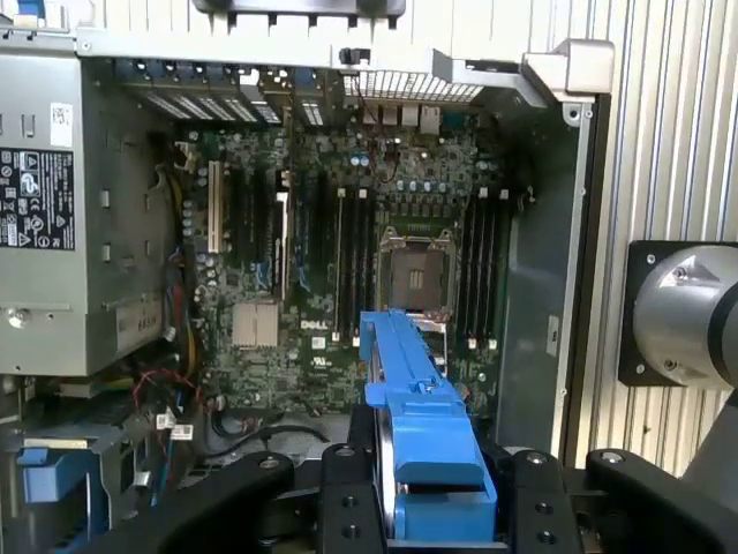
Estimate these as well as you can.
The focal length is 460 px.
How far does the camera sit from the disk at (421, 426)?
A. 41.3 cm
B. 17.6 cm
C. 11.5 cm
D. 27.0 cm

C

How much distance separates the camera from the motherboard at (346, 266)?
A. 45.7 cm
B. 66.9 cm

A

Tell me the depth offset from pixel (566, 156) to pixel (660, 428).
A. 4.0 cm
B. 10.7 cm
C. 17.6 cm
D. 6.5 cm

C

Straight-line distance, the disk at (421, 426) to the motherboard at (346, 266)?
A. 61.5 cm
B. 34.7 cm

B

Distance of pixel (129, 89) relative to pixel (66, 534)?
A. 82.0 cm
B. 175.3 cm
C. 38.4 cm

C

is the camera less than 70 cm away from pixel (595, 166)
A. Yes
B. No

A

